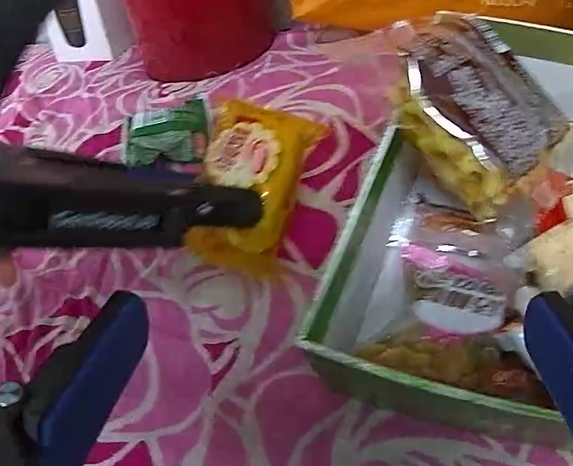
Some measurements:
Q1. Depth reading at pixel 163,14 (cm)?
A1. 34.5 centimetres

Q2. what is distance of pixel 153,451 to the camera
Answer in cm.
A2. 18.8 centimetres

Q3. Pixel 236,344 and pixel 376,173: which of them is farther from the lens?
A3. Pixel 236,344

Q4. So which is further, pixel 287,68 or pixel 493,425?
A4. Pixel 287,68

